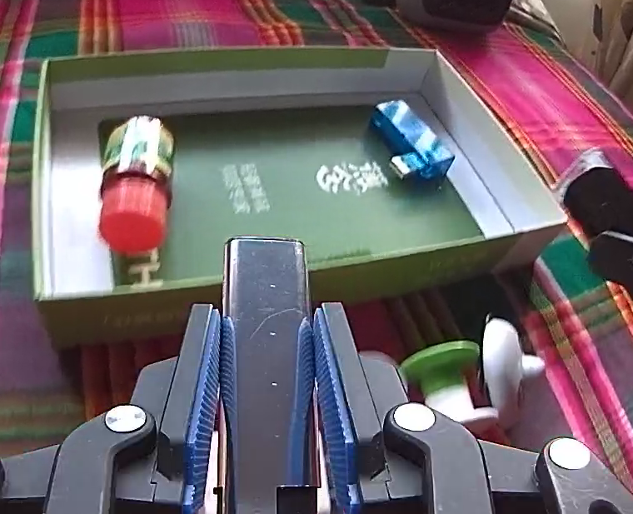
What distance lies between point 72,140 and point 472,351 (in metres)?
0.21

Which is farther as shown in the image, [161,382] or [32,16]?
[32,16]

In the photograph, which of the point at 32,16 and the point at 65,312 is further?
the point at 32,16

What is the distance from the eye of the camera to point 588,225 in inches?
7.43

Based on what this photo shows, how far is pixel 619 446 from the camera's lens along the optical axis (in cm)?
20.5

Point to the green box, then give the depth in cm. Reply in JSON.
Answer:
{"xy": [64, 154], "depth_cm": 23.0}

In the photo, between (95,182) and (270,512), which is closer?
(270,512)

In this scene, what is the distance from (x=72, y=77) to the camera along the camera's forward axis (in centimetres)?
23.3

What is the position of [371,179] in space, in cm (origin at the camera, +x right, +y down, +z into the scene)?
(2.9, -4.1, 26.9)

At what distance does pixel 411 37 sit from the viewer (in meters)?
0.40

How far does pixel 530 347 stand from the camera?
229 mm

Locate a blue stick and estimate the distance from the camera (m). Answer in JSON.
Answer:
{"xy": [409, 141], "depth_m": 0.274}

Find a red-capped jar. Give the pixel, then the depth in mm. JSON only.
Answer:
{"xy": [137, 179], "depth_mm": 193}

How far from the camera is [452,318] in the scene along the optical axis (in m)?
0.23

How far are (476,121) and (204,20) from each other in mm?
203

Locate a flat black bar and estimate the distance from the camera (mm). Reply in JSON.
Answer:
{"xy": [263, 330], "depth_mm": 120}

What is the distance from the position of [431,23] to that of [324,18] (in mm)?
99

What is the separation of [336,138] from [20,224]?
0.569ft

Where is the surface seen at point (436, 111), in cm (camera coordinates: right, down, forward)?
(8.0, -9.3, 32.1)

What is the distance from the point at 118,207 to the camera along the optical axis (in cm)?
18.5

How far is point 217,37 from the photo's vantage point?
1.062ft
